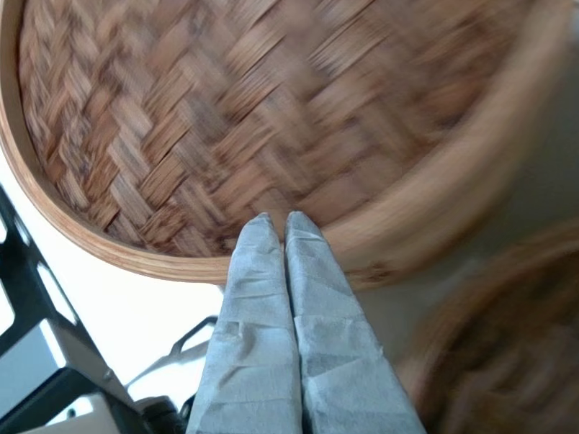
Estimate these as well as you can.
Need depth of the lid @ x=225, y=95 from the camera. About 17.6 cm
Give me the range from the camera to point x=180, y=204. About 18.4 cm
Where along the depth axis is point x=502, y=112, counting from the camera? About 14.2 cm
Estimate the distance from the camera to point x=283, y=89. About 16.9 cm
How far is point x=200, y=4 beyond point x=404, y=183 as seen from the camera? About 2.7 cm
Point x=294, y=10 and point x=491, y=127: which of them is farther from the lens? Point x=294, y=10
